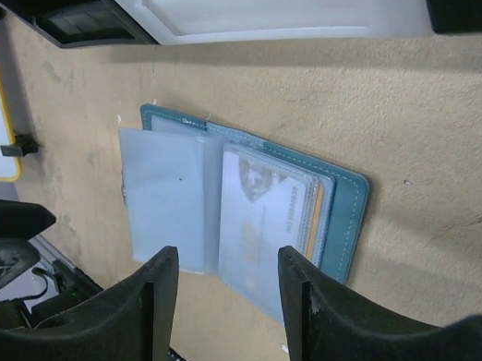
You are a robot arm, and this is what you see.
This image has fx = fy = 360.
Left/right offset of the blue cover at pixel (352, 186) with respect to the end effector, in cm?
right: 5.3 cm
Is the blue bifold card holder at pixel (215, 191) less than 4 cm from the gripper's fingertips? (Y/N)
N
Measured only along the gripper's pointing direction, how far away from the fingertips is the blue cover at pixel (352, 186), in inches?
1.0 in
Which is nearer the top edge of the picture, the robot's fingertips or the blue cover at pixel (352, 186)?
the blue cover at pixel (352, 186)
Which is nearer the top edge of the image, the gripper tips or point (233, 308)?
the gripper tips
